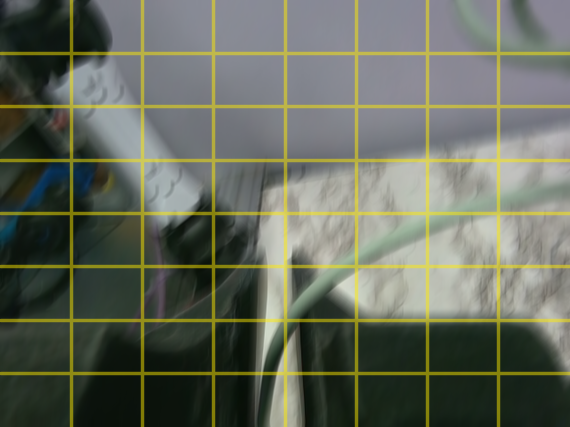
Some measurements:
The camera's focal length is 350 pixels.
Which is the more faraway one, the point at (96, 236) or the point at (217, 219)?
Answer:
point at (96, 236)
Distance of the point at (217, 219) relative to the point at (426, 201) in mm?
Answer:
331
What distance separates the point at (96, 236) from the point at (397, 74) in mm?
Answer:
656
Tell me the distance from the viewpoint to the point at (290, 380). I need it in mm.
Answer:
401
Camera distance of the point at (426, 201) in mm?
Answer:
556
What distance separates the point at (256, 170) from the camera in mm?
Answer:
744
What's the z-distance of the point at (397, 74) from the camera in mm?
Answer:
604
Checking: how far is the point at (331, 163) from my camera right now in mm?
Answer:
731
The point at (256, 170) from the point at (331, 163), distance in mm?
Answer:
158
